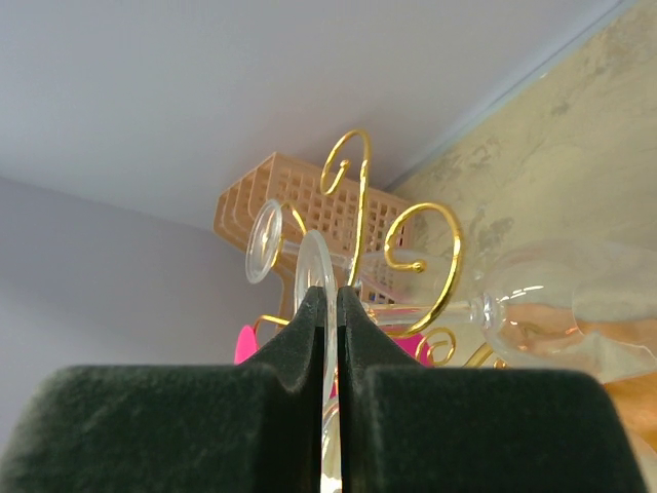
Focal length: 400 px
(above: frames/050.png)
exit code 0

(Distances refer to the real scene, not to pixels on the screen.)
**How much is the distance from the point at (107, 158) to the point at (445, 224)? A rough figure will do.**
Close to 0.63 metres.

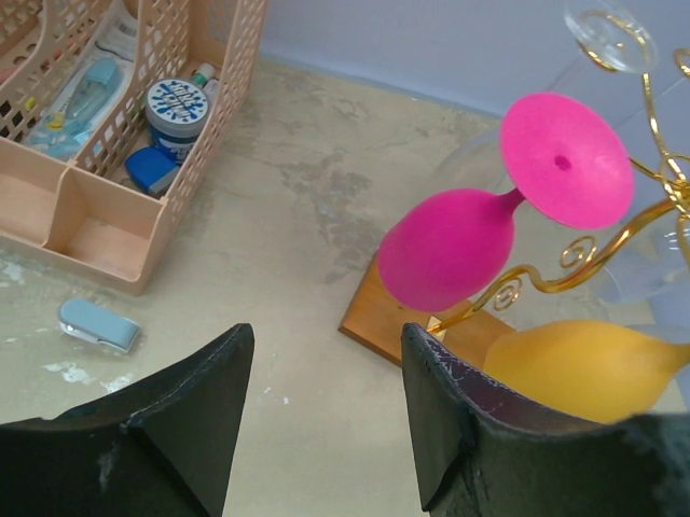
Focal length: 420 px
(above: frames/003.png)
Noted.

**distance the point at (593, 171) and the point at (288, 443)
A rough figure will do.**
About 0.35 metres.

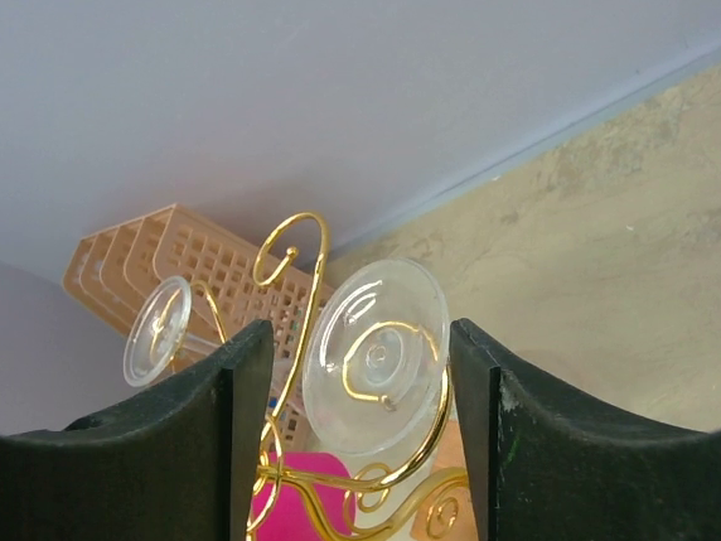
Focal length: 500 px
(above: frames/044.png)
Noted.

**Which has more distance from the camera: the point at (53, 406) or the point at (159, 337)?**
Probably the point at (53, 406).

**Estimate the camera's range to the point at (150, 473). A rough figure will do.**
It's roughly 0.06 metres from the lens.

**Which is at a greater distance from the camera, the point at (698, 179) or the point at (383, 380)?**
I think the point at (698, 179).

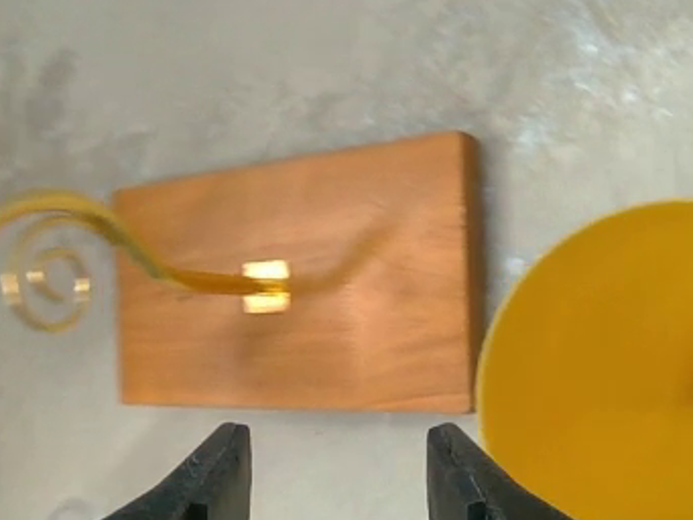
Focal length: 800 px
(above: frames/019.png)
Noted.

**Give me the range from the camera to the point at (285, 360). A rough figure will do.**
About 0.38 metres.

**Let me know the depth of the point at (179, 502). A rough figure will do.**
It's about 0.10 metres away.

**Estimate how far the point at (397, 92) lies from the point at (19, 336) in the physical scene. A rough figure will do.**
My estimate is 0.30 metres.

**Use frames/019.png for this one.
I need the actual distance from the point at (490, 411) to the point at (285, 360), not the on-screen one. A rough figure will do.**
Around 0.22 metres.

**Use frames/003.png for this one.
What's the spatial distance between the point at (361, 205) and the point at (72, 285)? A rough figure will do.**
Roughly 0.34 metres.

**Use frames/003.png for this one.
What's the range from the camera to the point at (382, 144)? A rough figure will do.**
0.62 metres from the camera.

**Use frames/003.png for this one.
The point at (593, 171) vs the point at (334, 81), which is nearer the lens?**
Going with the point at (593, 171).

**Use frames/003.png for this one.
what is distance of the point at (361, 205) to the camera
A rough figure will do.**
0.56 metres from the camera.

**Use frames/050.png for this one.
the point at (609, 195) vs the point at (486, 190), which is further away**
The point at (486, 190), by depth.

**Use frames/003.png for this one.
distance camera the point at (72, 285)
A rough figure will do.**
The camera is 0.40 metres from the point at (72, 285).

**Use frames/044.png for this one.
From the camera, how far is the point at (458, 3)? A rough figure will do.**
The depth is 0.48 metres.

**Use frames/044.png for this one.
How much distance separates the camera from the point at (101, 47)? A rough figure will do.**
That's 0.51 metres.

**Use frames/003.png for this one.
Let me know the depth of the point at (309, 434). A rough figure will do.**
Somewhere near 0.42 metres.

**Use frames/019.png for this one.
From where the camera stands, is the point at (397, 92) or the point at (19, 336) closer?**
I'd say the point at (397, 92).

